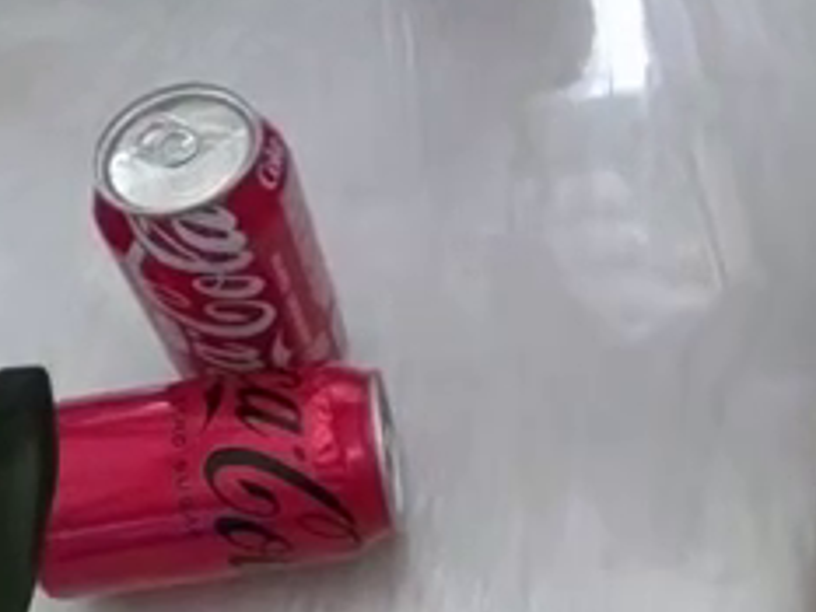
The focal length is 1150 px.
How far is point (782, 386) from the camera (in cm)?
40.1
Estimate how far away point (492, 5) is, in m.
0.545
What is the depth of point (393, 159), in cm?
50.0
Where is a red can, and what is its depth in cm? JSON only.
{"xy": [194, 208], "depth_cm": 32.9}
